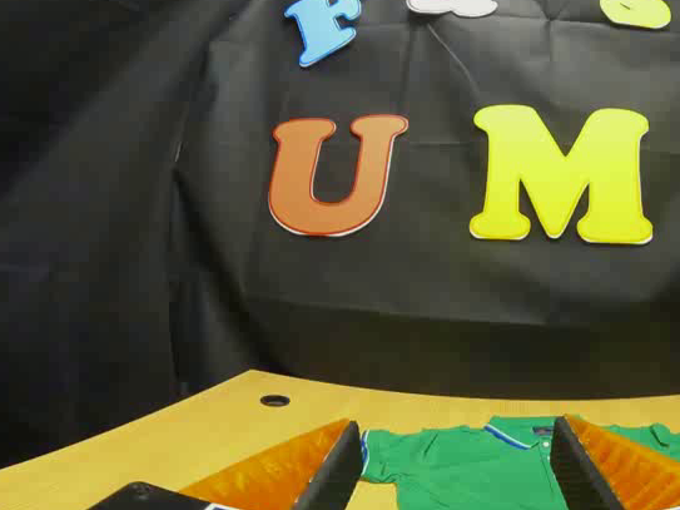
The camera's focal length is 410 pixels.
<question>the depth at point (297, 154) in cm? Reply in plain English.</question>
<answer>Estimated at 88 centimetres.</answer>
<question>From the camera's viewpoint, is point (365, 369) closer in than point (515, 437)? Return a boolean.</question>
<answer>false</answer>
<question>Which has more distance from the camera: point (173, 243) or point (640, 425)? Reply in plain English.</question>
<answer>Point (173, 243) is the more distant one.</answer>
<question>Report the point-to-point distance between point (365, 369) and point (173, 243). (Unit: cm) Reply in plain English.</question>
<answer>About 55 centimetres.</answer>
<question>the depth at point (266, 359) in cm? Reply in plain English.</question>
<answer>85 centimetres, roughly.</answer>
